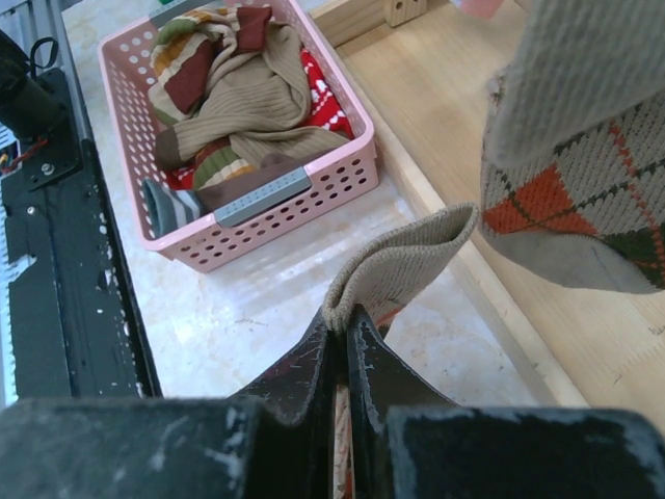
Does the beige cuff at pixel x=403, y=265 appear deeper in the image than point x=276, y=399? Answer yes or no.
Yes

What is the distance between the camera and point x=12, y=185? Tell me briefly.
55.2 cm.

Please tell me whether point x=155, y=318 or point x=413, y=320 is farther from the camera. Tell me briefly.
That's point x=155, y=318.

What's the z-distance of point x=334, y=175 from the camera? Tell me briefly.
37.7 cm.

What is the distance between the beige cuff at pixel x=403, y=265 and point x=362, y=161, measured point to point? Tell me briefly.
The distance is about 25.2 cm.

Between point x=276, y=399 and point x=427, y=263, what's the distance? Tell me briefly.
I'd say 8.2 cm.

